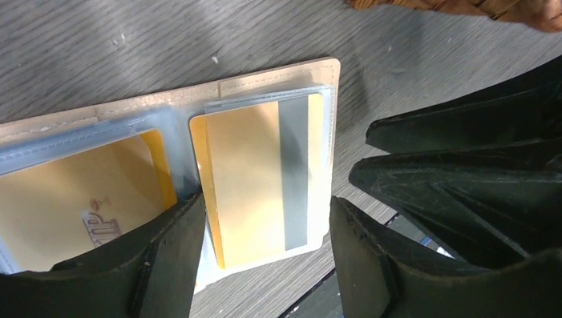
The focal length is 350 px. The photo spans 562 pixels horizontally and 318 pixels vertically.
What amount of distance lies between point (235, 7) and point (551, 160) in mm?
118

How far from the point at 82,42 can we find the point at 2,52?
0.067 feet

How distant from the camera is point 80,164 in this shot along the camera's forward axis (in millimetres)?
115

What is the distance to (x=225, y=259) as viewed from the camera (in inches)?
6.76

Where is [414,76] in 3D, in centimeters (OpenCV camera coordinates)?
(7.5, -4.7, 19.8)

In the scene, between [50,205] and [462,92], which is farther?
[462,92]

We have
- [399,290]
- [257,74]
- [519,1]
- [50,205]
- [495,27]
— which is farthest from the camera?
[495,27]

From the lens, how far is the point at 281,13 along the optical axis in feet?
0.443

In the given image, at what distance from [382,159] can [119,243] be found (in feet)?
0.362

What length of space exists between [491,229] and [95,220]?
5.97 inches

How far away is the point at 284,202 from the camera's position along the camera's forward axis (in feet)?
0.570

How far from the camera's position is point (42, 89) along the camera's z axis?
10.2 centimetres

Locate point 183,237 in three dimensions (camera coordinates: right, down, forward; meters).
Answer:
(-0.032, 0.026, 0.111)

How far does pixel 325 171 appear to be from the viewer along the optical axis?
0.594 feet

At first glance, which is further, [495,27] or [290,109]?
[495,27]

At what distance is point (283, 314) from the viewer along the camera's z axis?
9.22 inches

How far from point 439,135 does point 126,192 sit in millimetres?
142

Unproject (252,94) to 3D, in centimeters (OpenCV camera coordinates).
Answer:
(-1.2, -2.6, 14.1)

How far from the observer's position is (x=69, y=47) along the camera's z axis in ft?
0.332

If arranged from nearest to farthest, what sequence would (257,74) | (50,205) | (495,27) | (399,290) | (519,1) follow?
(399,290)
(519,1)
(50,205)
(257,74)
(495,27)

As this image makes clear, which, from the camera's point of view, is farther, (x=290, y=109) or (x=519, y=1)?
(x=290, y=109)

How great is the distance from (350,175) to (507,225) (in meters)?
0.064

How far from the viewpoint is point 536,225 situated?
13.5cm
